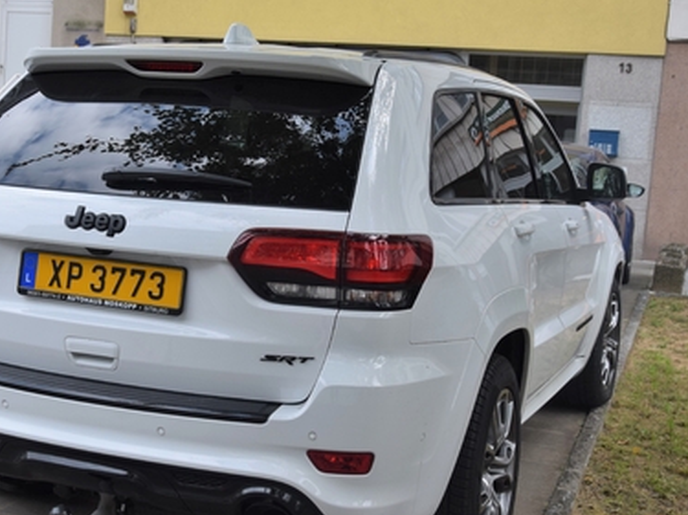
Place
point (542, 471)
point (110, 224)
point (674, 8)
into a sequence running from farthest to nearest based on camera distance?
point (674, 8) → point (542, 471) → point (110, 224)

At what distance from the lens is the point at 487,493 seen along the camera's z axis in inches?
158

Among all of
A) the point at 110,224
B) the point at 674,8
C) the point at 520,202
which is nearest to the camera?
the point at 110,224

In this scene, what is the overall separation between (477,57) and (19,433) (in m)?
14.7

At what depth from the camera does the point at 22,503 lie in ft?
14.9

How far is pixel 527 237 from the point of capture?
4.43 meters

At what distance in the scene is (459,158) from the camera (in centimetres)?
398

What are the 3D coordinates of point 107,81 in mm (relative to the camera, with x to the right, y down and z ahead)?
(-825, -614, 3769)

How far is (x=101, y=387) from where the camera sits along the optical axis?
3.42 m

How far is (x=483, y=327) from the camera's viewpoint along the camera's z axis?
3.72 metres

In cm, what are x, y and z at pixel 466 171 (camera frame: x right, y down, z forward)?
(45, -31, 402)

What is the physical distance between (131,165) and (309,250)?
2.27 feet

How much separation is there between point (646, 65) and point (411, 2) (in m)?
3.67

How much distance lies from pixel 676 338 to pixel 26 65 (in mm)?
7327

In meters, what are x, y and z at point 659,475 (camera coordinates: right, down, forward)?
(1.57, 1.09, 5.54)

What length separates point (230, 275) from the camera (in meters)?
3.28

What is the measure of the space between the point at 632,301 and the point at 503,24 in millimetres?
6225

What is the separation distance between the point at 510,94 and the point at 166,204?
87.3 inches

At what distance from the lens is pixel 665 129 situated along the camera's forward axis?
16353mm

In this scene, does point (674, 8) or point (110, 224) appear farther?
point (674, 8)

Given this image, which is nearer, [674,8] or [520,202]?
[520,202]

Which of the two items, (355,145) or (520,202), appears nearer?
(355,145)

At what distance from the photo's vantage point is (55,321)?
11.3 ft
